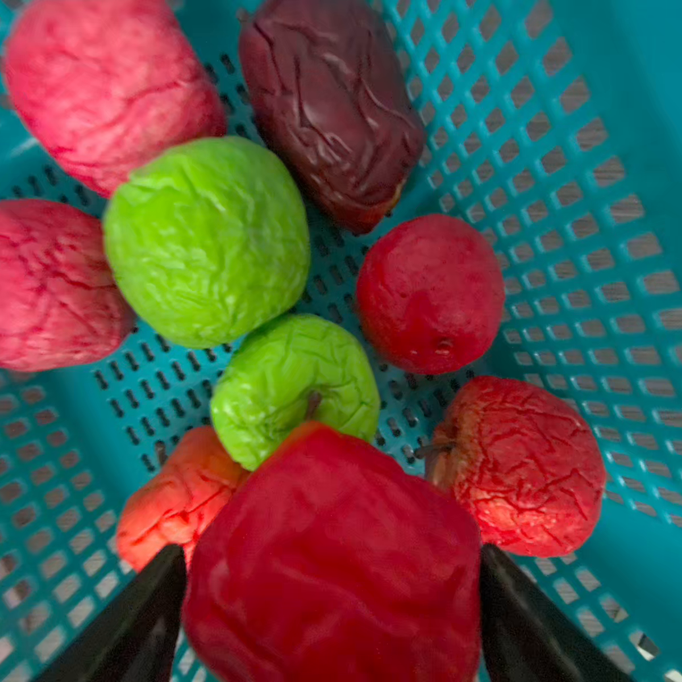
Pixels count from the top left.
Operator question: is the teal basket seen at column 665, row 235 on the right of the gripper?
yes

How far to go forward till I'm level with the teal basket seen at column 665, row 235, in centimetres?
That'd be 3.4 cm.

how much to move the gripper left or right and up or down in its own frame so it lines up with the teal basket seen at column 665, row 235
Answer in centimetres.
It's 8.0 cm right and 6.8 cm up in the gripper's frame.

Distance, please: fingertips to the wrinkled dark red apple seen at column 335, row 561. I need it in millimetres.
Around 27 mm, I'd say.

